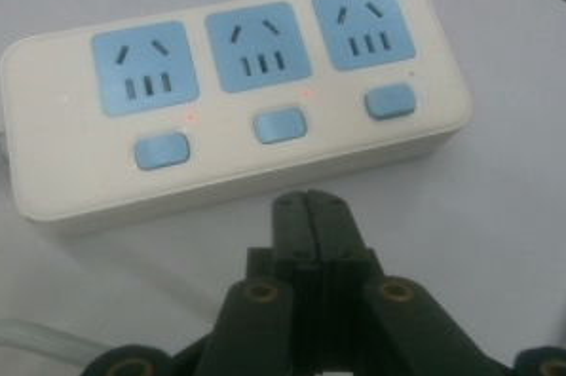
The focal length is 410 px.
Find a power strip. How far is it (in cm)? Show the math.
Location: (185, 109)
Endpoints: (7, 143), (453, 60)
Span in the image = √((453 − 7)² + (143 − 60)²) = 454 px
Actual span ≈ 16.3 cm
Distance = focal length × actual span / span in the image = 410 × 16.3 / 454 = 14.7 cm
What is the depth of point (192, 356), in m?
0.07
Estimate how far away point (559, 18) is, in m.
0.20
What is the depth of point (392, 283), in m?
0.07
